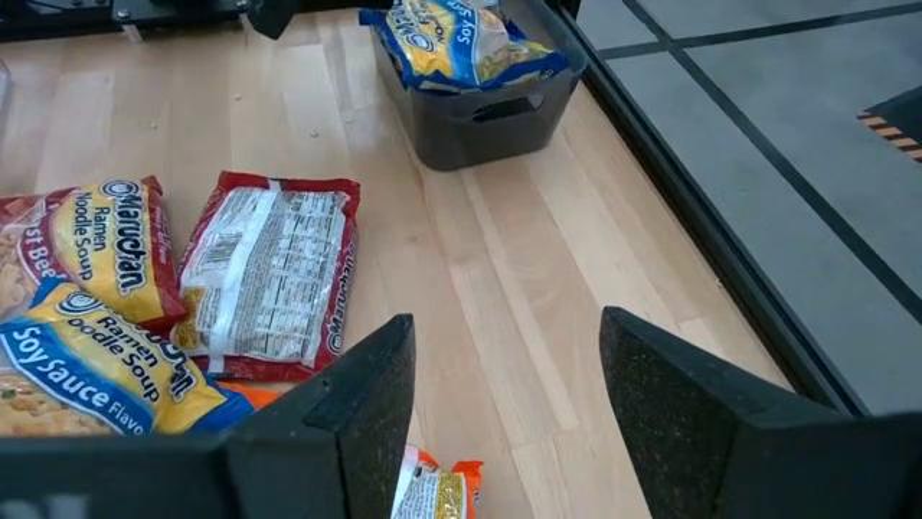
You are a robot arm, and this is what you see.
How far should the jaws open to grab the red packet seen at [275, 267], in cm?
10.7
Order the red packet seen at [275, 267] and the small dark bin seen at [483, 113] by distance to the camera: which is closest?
red packet
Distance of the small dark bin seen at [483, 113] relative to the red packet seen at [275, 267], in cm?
18.0
